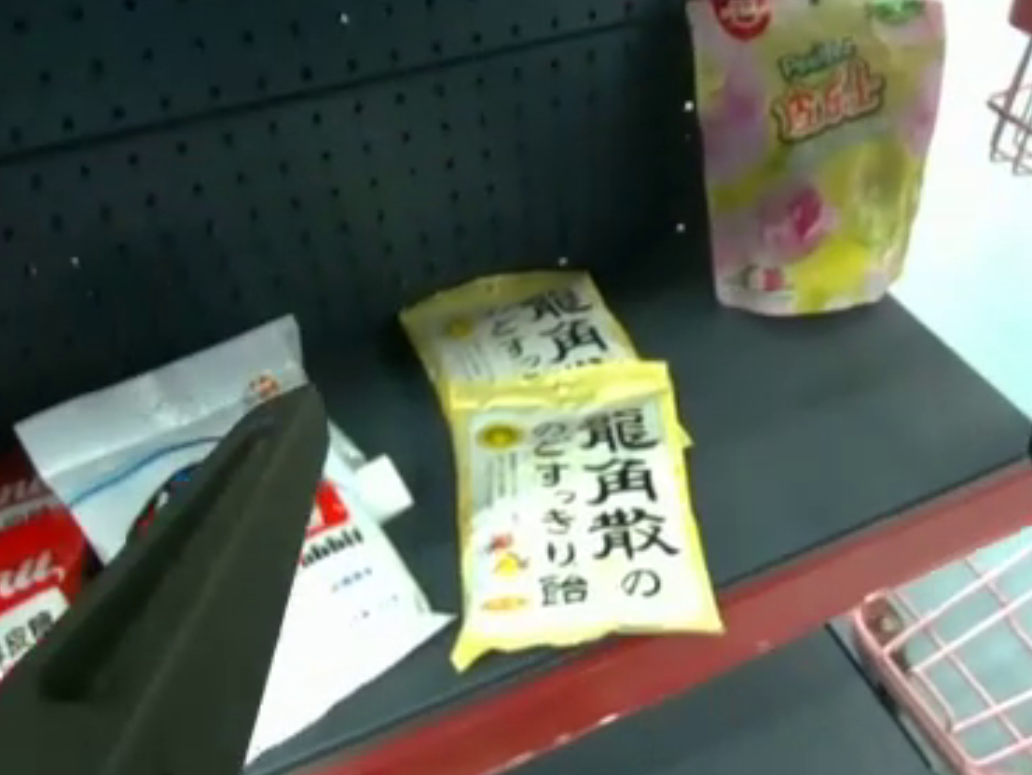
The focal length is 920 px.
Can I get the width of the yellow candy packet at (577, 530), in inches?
4.8 in

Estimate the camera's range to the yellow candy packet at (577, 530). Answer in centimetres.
47.5 cm

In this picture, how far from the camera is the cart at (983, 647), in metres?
1.009 m

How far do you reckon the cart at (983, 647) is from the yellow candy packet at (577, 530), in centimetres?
70.3 cm

